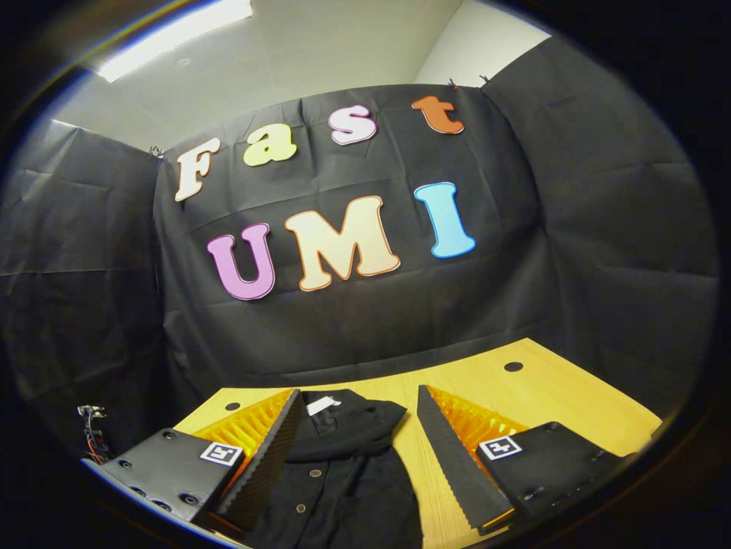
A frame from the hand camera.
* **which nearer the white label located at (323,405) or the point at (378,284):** the white label located at (323,405)
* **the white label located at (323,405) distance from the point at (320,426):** 9.9 cm
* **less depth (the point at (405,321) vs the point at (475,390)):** the point at (475,390)
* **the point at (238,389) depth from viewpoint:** 71.3 cm
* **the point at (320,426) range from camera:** 46.8 cm
